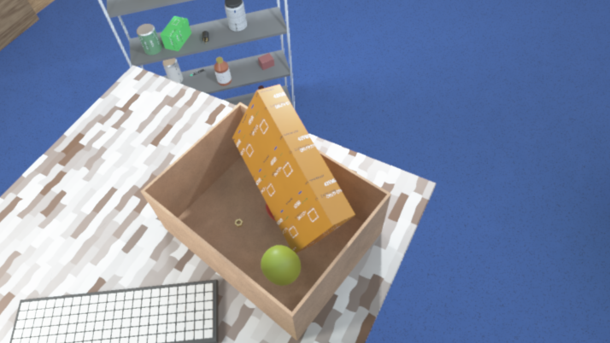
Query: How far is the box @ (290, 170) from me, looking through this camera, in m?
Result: 0.83
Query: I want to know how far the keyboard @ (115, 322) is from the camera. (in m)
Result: 0.89
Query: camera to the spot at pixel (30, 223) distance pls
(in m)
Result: 1.05
